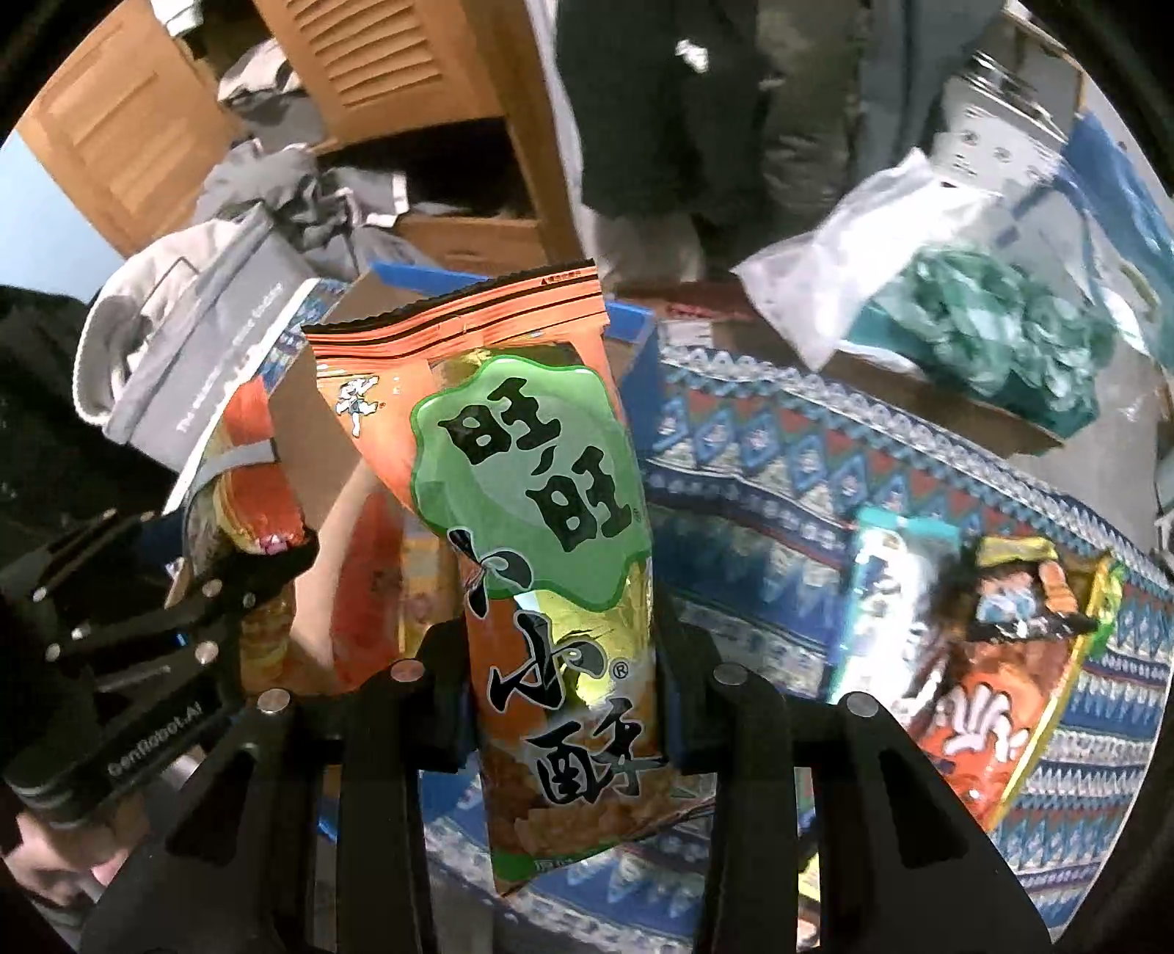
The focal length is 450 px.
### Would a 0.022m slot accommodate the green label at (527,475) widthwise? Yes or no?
no

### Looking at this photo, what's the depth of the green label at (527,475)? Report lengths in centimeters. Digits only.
9

